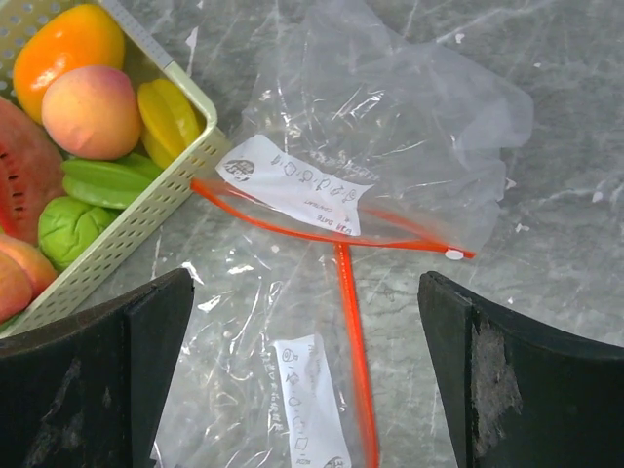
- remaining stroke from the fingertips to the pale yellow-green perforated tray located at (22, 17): 26.8cm
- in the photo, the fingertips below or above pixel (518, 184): below
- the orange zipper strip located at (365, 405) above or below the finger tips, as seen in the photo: below
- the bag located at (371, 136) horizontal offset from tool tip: 4.4cm right
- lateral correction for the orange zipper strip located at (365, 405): right
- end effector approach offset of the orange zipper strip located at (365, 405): 1.8cm
